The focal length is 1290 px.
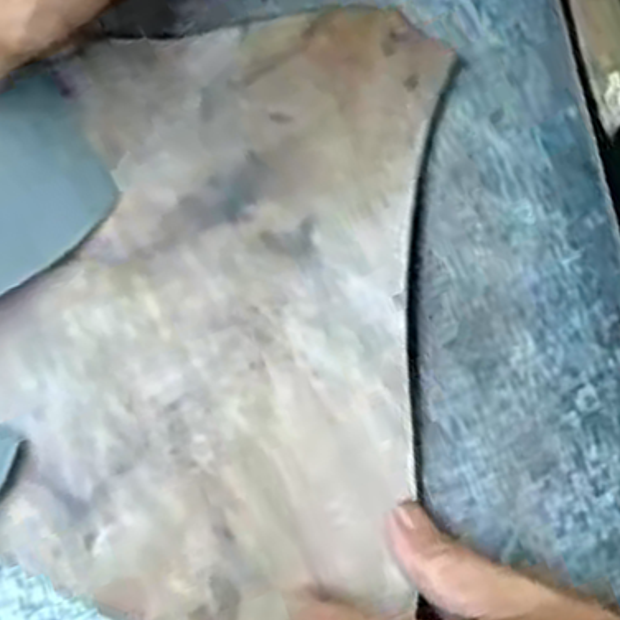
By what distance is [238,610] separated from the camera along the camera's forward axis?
408mm

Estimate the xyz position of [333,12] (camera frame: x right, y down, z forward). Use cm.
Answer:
(0.8, -10.0, 43.2)

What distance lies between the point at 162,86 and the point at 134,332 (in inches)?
3.25

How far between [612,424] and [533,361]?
0.032 m

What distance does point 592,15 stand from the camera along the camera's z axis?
43.7cm

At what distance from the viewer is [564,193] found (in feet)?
1.390

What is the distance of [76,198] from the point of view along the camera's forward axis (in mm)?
430

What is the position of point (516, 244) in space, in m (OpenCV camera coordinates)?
(0.068, -0.022, 0.423)

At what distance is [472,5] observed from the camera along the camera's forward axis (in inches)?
17.23

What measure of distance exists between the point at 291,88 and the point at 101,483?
14.5cm

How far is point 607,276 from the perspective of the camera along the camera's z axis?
16.48 inches

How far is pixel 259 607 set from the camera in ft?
1.339

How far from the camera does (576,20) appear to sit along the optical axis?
1.434ft

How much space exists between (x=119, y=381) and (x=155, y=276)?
0.037m

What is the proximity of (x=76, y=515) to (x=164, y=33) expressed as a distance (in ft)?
0.534

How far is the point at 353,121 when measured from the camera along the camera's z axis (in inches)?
16.95

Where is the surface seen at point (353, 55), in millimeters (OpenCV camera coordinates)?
(15, -86, 433)

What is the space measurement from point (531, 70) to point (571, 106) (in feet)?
0.060
